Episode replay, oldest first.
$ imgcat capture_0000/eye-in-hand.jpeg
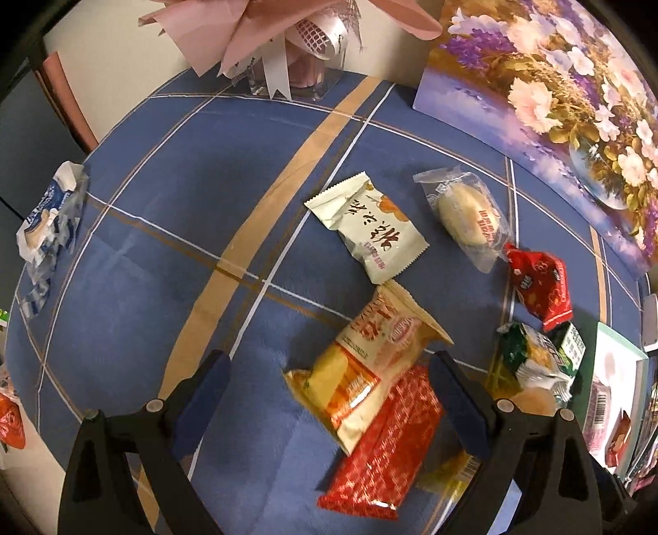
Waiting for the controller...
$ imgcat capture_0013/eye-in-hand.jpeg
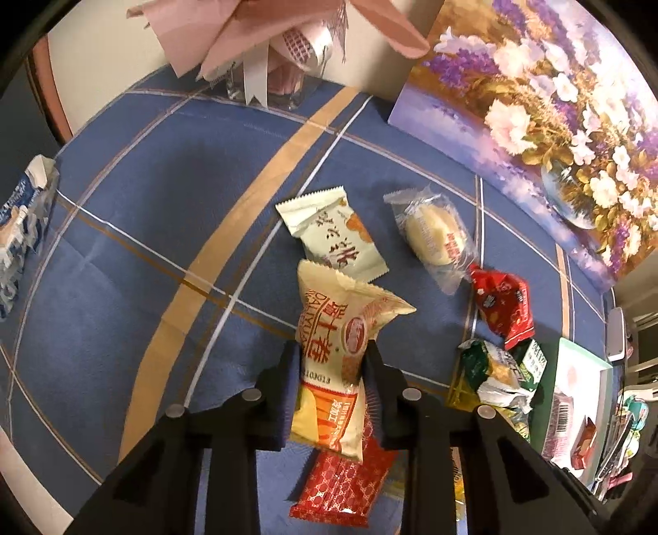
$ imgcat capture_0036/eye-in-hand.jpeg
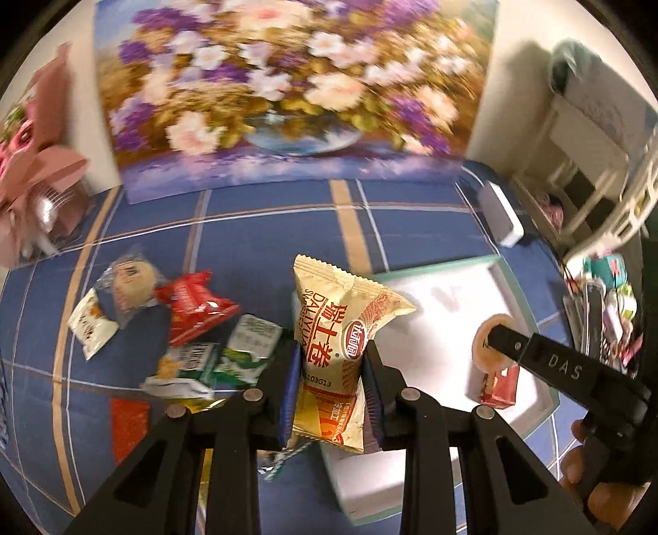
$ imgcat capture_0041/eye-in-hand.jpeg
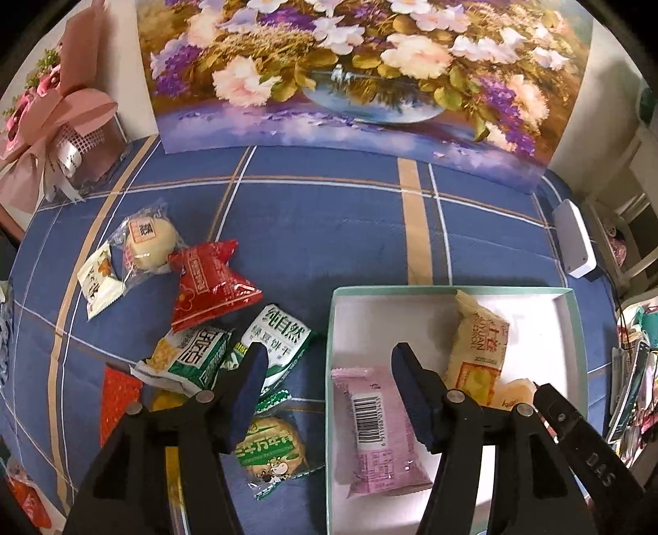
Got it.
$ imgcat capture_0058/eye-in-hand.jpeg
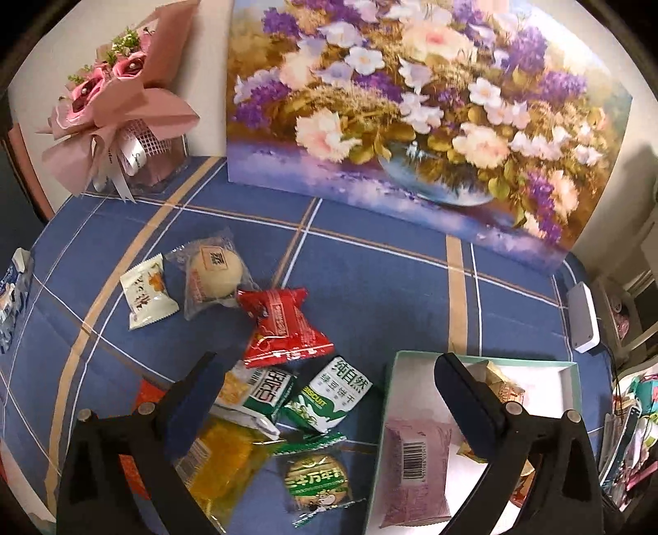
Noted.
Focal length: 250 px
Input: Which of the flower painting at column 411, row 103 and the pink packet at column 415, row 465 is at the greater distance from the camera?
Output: flower painting
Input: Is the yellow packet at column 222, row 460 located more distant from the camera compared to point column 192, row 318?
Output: No.
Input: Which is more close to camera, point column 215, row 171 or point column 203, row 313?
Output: point column 203, row 313
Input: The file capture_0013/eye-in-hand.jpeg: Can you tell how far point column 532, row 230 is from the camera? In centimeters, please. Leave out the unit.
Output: 29.3
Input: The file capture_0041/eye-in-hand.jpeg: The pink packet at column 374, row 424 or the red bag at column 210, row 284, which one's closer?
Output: pink packet
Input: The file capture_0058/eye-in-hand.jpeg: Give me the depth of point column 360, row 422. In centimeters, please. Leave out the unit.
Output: 20.2
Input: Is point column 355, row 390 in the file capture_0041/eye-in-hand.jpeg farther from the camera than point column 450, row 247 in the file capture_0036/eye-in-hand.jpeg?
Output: No.
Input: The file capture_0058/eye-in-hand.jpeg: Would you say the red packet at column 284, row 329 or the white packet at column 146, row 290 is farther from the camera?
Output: white packet
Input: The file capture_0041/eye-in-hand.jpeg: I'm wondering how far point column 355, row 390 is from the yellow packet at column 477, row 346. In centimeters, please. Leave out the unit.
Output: 9.8
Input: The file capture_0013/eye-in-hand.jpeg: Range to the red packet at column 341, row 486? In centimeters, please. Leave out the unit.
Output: 13.5
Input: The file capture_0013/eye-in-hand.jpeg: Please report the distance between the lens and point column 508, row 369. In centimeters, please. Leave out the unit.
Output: 15.6
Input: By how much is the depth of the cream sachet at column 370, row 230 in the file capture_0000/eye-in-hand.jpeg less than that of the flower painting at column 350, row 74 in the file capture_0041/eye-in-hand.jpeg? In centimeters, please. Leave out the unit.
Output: 3.2
